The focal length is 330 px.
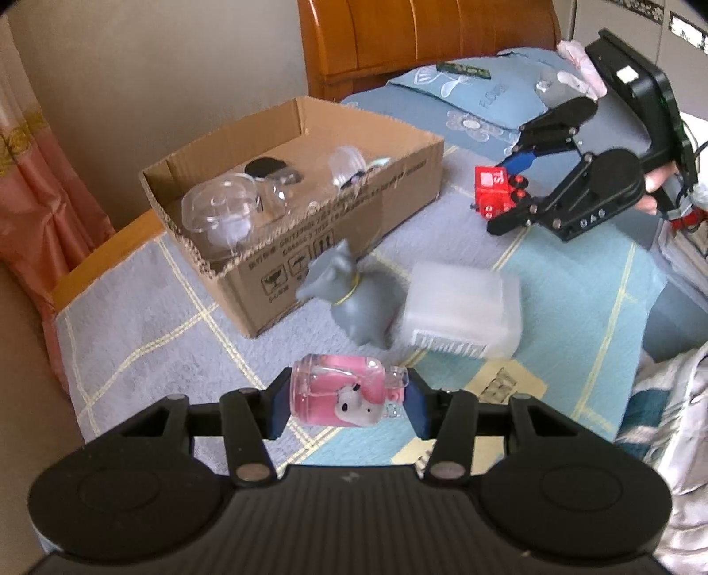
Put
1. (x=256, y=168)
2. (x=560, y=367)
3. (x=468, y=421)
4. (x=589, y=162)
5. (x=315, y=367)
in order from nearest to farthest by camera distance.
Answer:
(x=468, y=421)
(x=315, y=367)
(x=589, y=162)
(x=560, y=367)
(x=256, y=168)

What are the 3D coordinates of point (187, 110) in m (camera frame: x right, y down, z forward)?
(-0.456, -0.526, 0.738)

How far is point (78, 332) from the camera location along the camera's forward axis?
10.39 inches

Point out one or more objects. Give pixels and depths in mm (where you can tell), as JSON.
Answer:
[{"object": "cardboard box", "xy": [302, 249], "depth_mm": 236}, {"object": "bed", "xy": [146, 319], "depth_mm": 268}, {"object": "little pink clear keychain charm", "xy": [343, 394]}, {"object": "gray money bag toy", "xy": [354, 305], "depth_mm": 222}, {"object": "white plastic box", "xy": [460, 314], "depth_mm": 219}]

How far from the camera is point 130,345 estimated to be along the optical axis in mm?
251

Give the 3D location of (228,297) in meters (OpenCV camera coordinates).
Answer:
(-0.080, 0.001, 0.206)

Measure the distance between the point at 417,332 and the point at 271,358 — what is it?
0.363 feet

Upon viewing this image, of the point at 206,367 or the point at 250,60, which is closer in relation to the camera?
the point at 206,367

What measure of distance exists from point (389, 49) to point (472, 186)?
744 millimetres

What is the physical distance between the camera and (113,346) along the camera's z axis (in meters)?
0.251

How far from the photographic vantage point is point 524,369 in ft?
0.738

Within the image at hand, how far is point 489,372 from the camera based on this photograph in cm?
22.7

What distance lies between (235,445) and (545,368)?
240 millimetres

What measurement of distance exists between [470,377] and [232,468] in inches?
7.95

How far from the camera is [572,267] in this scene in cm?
28.2

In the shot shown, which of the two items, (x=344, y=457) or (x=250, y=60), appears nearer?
(x=344, y=457)

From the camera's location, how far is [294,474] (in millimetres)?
58

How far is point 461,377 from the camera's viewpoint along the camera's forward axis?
8.91 inches
